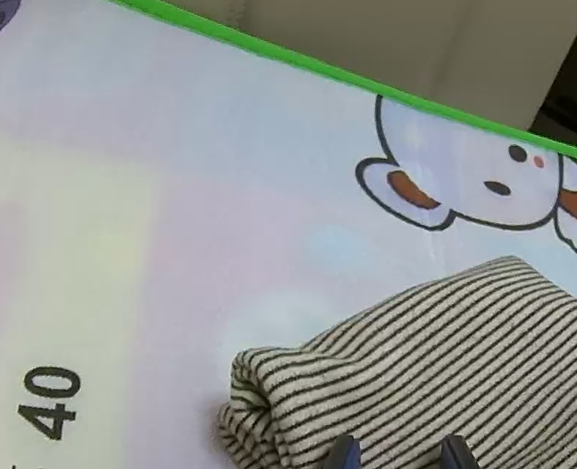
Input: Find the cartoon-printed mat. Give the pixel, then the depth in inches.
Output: 100,219, 10.0 inches
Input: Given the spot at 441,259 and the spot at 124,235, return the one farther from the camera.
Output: spot at 441,259
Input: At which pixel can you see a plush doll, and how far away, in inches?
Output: plush doll not visible
